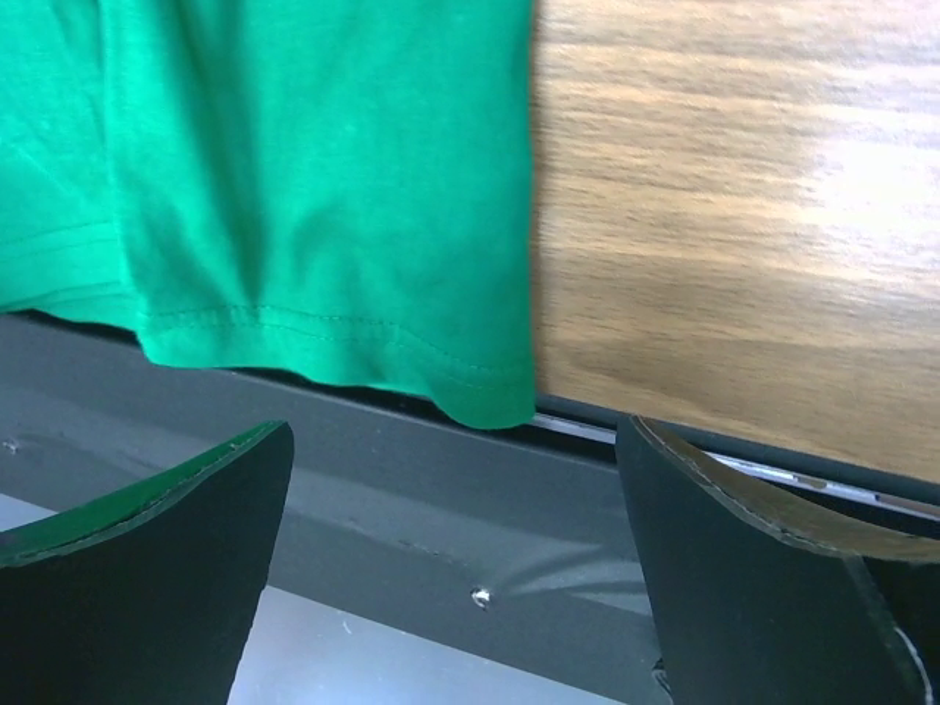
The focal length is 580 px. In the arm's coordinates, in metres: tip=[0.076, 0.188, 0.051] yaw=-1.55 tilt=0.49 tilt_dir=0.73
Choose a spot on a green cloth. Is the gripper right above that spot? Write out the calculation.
Green cloth: at (285, 184)
Where the gripper would land: (475, 395)
Offset right in the image ≈ -0.055 m
Offset up in the image ≈ 0.054 m
Image right, in the arm's axes = (cos(yaw), sin(yaw)) = (cos(-1.55), sin(-1.55)) = (0.021, -1.000)
Image up, in the arm's axes = (-sin(yaw), cos(yaw)) = (1.000, 0.021)
Move = offset right * image right + offset up * image up = -0.055 * (0.021, -1.000) + 0.054 * (1.000, 0.021) = (0.053, 0.056) m
Goal = tip + move = (0.076, 0.188) + (0.053, 0.056) = (0.129, 0.244) m
Length of the move = sqrt(0.053^2 + 0.056^2) = 0.077 m
Lined up (within 0.02 m)? 0.077 >= 0.02, so no
